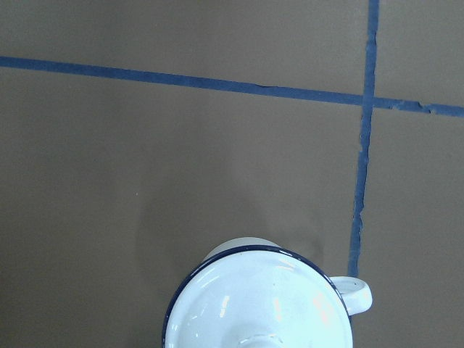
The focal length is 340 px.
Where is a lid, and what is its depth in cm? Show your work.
Position in the image: (257, 296)
Edges: (174, 296), (340, 296)
Apparent size = 340 - 174 = 166 px
True size: about 9.1 cm
Distance = focal length * true size / apparent size = 340 * 9.1 / 166 = 18.6 cm
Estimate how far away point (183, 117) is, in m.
0.306
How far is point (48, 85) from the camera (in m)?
0.308
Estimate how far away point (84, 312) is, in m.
0.296
